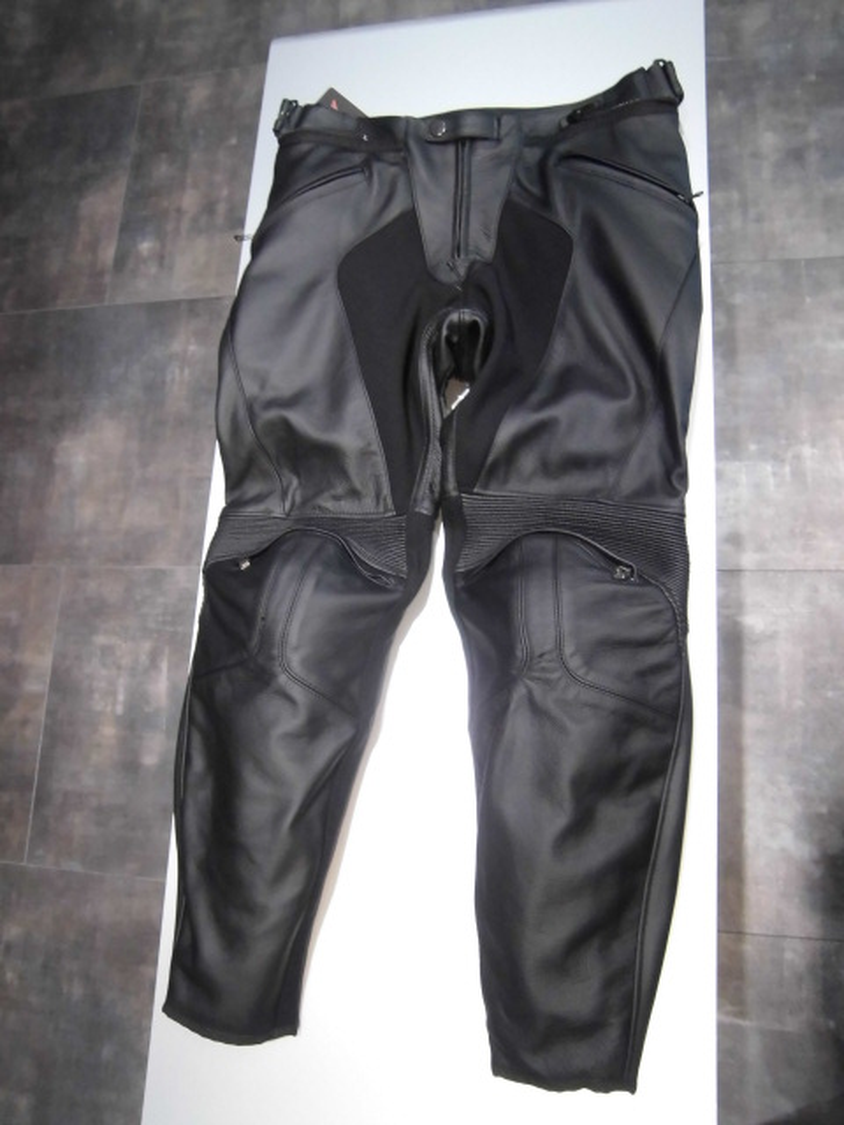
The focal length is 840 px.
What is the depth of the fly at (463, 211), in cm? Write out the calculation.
Opposite edges: (464, 141), (461, 262)
Real size ≈ 14.2 cm
Apparent size = √((464 − 461)² + (262 − 141)²) = 121 px
Distance = focal length × real size ÷ apparent size = 840 × 14.2 ÷ 121 = 98.6 cm
